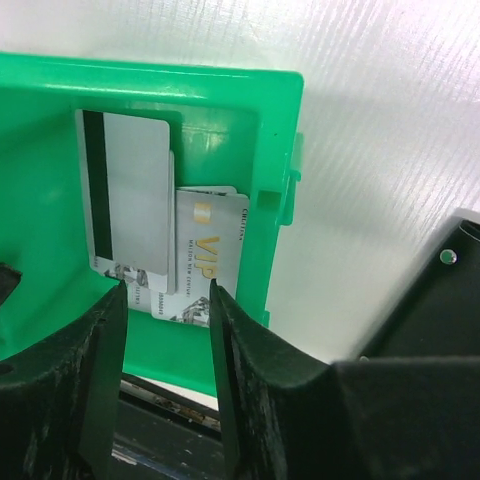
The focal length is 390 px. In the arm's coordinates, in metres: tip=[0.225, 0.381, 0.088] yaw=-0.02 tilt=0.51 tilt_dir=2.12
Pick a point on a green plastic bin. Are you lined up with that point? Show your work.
Green plastic bin: pixel (4, 107)
Spot straight below the gripper: (206, 231)
Offset right in the picture ≈ -0.068 m
Offset up in the picture ≈ 0.065 m
Picture right, in the arm's axes = (cos(yaw), sin(yaw)) = (cos(-0.02), sin(-0.02)) = (1.000, -0.020)
Picture up, in the arm's axes = (-sin(yaw), cos(yaw)) = (0.020, 1.000)
Move = offset right × picture right + offset up × picture up = -0.068 × (1.000, -0.020) + 0.065 × (0.020, 1.000) = (-0.067, 0.066) m
New position = tip + move = (0.225, 0.381) + (-0.067, 0.066) = (0.158, 0.447) m
Length of the move = √((-0.067)² + 0.066²) = 0.094 m
Lined up (within 0.02 m)? 0.094 ≥ 0.02, so no
